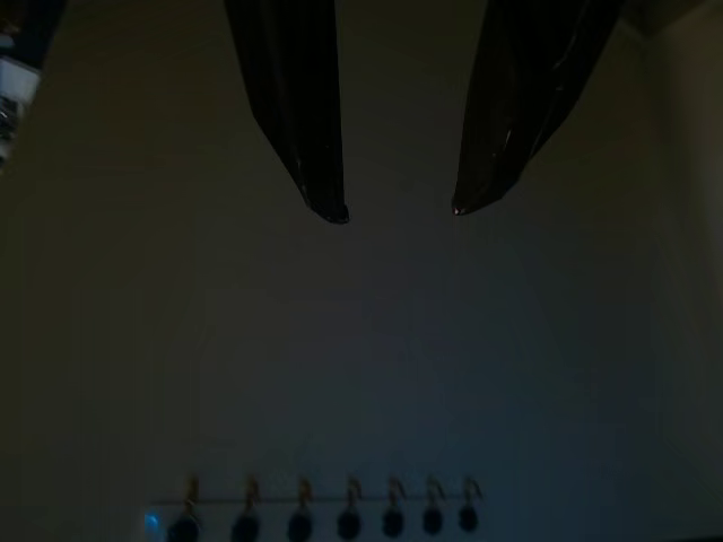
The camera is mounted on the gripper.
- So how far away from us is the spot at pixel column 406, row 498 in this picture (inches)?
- I'd say 15.8 in.
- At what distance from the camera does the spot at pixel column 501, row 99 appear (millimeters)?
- Approximately 78 mm.
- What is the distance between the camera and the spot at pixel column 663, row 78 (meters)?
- Estimated at 0.842 m.
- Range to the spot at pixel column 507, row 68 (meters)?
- Somewhere near 0.073 m.
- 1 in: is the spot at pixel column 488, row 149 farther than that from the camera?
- Yes.
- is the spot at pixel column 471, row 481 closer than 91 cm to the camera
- Yes.
